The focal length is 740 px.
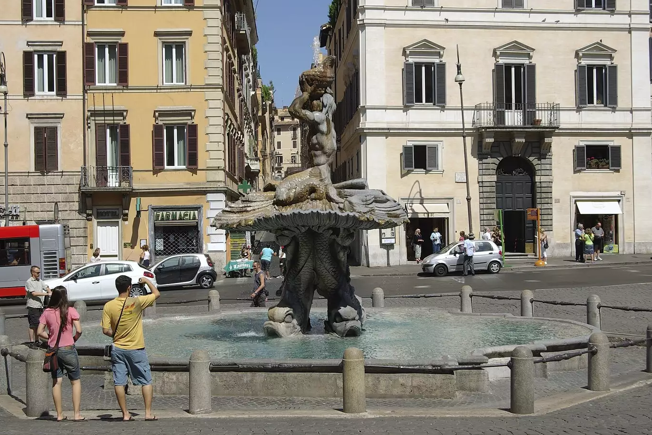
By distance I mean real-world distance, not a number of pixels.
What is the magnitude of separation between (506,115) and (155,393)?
28475 mm

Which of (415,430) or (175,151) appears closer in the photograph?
(415,430)

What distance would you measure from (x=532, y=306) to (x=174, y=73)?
21.9 meters

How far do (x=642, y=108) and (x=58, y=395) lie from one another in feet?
112

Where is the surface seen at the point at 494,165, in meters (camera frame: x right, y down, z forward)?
(7.96, -2.44, 35.07)

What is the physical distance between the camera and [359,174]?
36984mm

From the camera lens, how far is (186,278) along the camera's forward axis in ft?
88.4

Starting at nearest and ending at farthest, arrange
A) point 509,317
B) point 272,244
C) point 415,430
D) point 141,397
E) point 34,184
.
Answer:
point 415,430 < point 141,397 < point 509,317 < point 34,184 < point 272,244

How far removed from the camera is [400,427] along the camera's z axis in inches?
297

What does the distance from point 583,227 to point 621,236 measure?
203 cm

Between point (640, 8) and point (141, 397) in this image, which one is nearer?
point (141, 397)

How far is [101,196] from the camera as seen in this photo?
3225cm

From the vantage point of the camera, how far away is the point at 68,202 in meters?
32.1

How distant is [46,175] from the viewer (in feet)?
105

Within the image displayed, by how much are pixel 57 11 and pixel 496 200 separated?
2182 centimetres

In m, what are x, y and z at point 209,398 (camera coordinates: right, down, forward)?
(-1.32, 2.05, 8.37)

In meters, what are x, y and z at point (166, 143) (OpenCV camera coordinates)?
(-7.09, -3.31, 32.62)

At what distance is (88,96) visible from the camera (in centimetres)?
3222

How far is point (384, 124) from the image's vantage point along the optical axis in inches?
1352

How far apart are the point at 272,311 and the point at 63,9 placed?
25080 millimetres

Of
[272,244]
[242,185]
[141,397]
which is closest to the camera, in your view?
[141,397]

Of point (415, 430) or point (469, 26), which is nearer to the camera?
point (415, 430)

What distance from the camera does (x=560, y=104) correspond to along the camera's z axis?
35.7 metres
